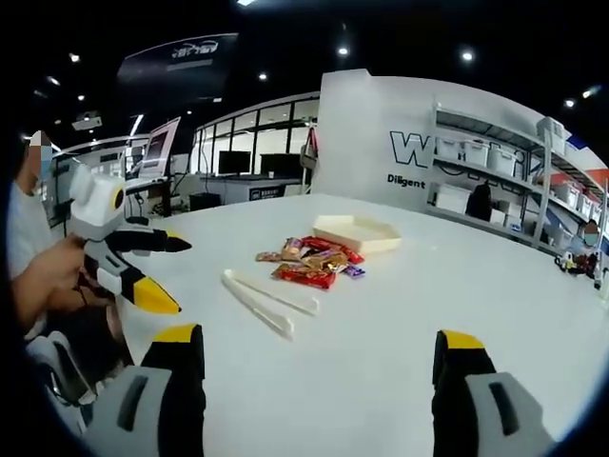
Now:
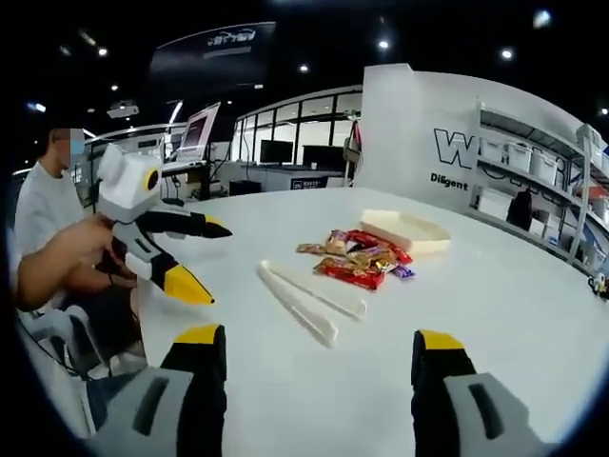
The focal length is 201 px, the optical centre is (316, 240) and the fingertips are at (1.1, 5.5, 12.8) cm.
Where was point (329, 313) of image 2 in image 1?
[287, 312]
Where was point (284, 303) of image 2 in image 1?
[247, 306]
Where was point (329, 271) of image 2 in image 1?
[285, 276]
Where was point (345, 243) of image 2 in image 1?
[300, 249]
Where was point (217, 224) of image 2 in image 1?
[178, 238]
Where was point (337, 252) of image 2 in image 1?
[292, 258]
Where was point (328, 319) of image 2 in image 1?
[287, 317]
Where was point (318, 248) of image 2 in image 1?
[274, 255]
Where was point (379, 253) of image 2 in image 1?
[330, 256]
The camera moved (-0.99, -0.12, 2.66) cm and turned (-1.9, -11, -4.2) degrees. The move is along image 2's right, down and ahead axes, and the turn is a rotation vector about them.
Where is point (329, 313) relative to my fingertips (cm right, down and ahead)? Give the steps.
Match in image 1: (287, 312)
Lens distortion: small
Corrected for the turn = (287, 312) rotated by (1.9, 11, 4.2) degrees = (321, 303)
Disparity in y = 303 − 313 = -10 px
Pixels from centre = 303 − 240 = 63 px
Depth = (focal length × move down − pixels from centre × move ahead) ÷ disparity = (201 × (-0.12) − 63 × 2.66) ÷ (-10) = (-24.12 − 167.58) ÷ (-10) = -191.7 ÷ (-10) = 19.2 cm
Right of the camera ≈ 1.3 cm
Down from the camera ≈ 7.3 cm
Offset = (right, down, depth) − fingertips = (1.3, 7.3, 19.2) − (1.1, 5.5, 12.8) = (0.2, 1.8, 6.4) cm
Between the fingers? no
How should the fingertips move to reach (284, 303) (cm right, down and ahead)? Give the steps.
Match in image 1: (247, 306)
Lens distortion: too large to triangulate
Estimated depth ≈ 19.8 cm
Right of the camera ≈ -3.3 cm
Down from the camera ≈ 6.5 cm
Offset = (right, down, depth) − fingertips = (-3.3, 6.5, 19.8) − (1.1, 5.5, 12.8) = (-4.4, 1.0, 7.0) cm
Between the fingers? no
